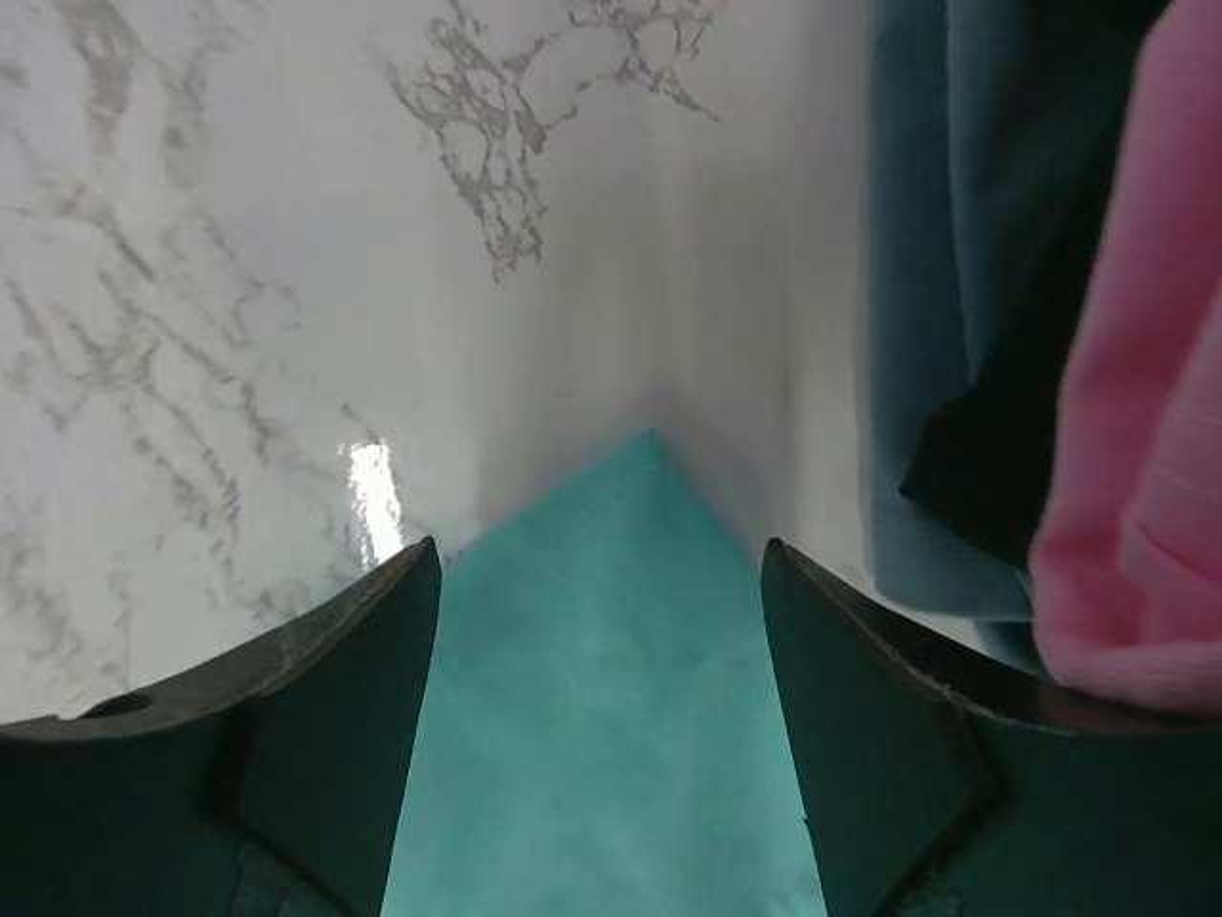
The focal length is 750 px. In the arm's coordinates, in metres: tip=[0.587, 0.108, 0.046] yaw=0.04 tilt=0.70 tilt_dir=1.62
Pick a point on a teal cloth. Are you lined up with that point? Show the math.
Teal cloth: pixel (604, 768)
Spot straight below the gripper: (599, 532)
Gap right in the image ≈ 0.000 m
Gap up in the image ≈ -0.063 m
Image right, in the arm's axes = (cos(yaw), sin(yaw)) = (cos(0.04), sin(0.04)) = (0.999, 0.040)
Image up, in the arm's axes = (-sin(yaw), cos(yaw)) = (-0.040, 0.999)
Move = gap right · image right + gap up · image up = 0.000 · (0.999, 0.040) + (-0.063) · (-0.040, 0.999) = (0.003, -0.063) m
Target = tip + move = (0.587, 0.108) + (0.003, -0.063) = (0.590, 0.045) m
Length of the move = √(0.003² + (-0.063)²) = 0.063 m
Lined up (within 0.02 m)? 0.063 ≥ 0.02, so no
